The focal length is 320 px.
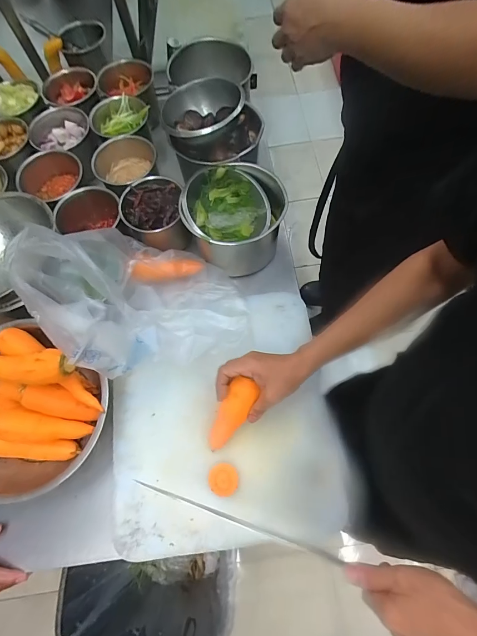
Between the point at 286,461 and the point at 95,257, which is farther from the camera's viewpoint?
the point at 95,257

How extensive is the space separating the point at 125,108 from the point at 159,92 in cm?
17.8

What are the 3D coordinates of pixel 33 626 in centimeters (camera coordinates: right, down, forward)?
(-74.1, 112.0, 106.6)

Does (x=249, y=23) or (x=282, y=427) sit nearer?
(x=282, y=427)

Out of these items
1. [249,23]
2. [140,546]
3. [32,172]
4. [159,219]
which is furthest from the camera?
[249,23]

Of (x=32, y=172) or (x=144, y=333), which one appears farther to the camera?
(x=32, y=172)

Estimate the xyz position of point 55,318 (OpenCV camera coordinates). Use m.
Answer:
(-0.231, 0.005, 0.417)

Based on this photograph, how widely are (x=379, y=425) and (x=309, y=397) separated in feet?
0.454

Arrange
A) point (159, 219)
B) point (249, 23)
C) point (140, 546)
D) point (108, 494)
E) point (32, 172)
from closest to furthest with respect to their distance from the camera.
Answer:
point (140, 546) < point (108, 494) < point (159, 219) < point (32, 172) < point (249, 23)

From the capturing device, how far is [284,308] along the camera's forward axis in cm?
57.7

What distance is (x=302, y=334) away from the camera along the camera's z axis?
1.850 ft

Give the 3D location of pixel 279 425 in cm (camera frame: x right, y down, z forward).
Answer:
(6.5, 16.8, 48.1)

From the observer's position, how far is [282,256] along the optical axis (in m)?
0.659

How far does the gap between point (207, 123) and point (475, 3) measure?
0.410 meters

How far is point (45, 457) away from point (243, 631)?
1.055 m

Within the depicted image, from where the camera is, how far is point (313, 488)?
0.446m

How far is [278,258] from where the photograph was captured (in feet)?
2.150

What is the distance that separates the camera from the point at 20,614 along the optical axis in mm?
1082

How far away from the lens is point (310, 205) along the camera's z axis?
5.468 ft

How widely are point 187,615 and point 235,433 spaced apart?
0.709 m

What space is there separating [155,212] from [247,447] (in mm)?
439

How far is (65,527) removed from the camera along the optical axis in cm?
48.1

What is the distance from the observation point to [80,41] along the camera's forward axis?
0.832m
